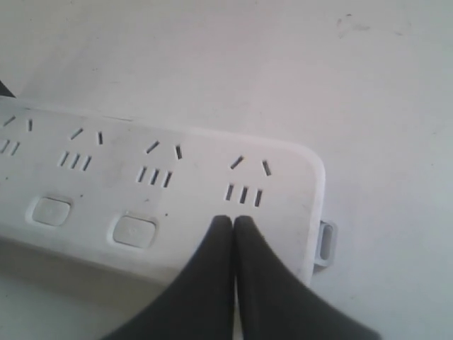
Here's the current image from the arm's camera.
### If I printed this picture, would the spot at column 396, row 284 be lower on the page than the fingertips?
Yes.

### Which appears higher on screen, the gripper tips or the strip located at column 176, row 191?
The strip located at column 176, row 191.

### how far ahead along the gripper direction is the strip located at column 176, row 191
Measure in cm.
2.5 centimetres.

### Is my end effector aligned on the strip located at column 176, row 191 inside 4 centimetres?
Yes.

